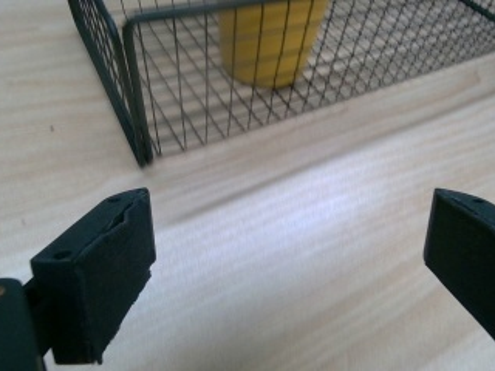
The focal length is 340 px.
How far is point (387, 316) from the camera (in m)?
0.148
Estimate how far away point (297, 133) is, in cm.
20.5
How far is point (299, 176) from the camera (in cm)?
18.6
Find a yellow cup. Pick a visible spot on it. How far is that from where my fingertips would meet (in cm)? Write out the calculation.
Where the fingertips would meet: pixel (287, 204), depth ≈ 11.2 cm
Yellow cup: pixel (269, 30), depth ≈ 18.9 cm
Ahead = object depth − fingertip depth = 18.9 − 11.2 = 7.7 cm
Right of the fingertips ≈ -0.2 cm
Down from the fingertips ≈ -9.4 cm
Distance = √(ahead² + right² + down²) = √(7.7² + (-0.2)² + (-9.4)²) = 12.2 cm
